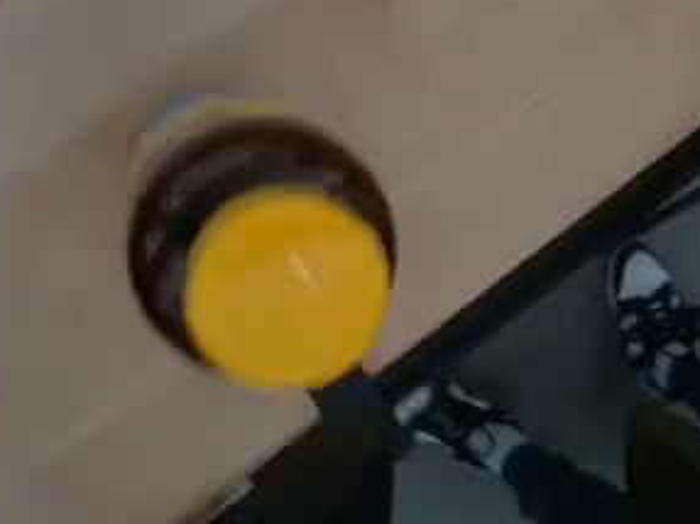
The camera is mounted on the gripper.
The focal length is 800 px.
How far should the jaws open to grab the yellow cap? 0.047 m
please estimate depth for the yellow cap 0.181 m
